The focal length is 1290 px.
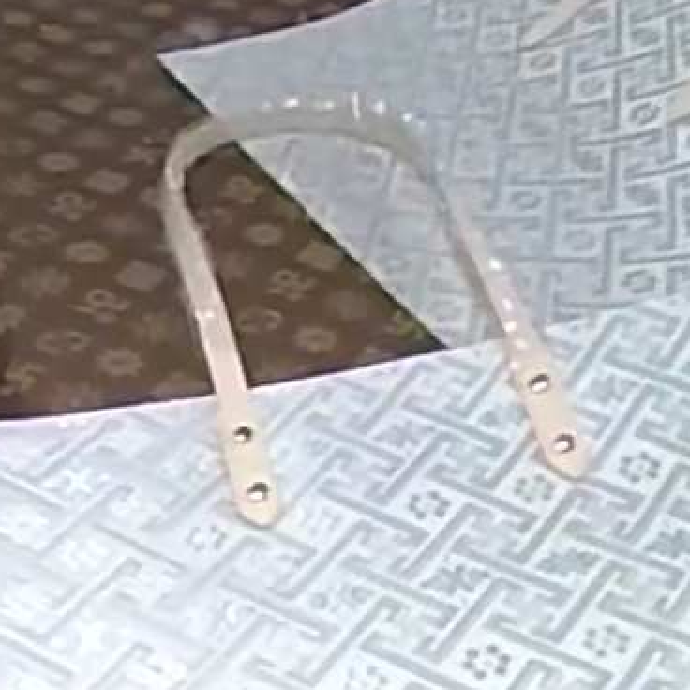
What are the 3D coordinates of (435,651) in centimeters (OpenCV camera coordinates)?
(3.3, 11.3, 46.5)

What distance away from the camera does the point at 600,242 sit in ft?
2.169

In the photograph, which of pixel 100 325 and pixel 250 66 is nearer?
pixel 100 325

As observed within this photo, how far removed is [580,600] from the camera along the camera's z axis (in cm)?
48.8

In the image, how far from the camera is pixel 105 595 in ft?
1.586

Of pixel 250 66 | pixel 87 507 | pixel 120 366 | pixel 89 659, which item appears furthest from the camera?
pixel 250 66

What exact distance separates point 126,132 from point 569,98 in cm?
25.6

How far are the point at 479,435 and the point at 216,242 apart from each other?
0.664 ft

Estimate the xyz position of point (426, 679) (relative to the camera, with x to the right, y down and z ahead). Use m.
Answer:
(0.029, 0.121, 0.456)

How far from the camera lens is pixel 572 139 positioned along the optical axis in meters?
0.733

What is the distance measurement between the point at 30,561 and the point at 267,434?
0.114 m

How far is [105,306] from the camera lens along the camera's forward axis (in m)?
0.626

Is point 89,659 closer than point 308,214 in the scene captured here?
Yes

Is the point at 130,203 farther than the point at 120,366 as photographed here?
Yes

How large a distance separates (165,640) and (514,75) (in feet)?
1.478

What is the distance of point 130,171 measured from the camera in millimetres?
715

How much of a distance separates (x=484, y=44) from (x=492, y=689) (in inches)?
19.24

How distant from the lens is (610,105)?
28.91 inches

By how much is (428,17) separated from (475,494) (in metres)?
0.419

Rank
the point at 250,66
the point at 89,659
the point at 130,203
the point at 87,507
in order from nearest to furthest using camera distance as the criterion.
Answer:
the point at 89,659 < the point at 87,507 < the point at 130,203 < the point at 250,66

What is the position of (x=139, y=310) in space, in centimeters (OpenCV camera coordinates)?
(-10.0, -1.6, 62.9)

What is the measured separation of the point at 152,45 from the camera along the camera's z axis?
84.3 cm

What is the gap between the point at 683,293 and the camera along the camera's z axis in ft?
1.978
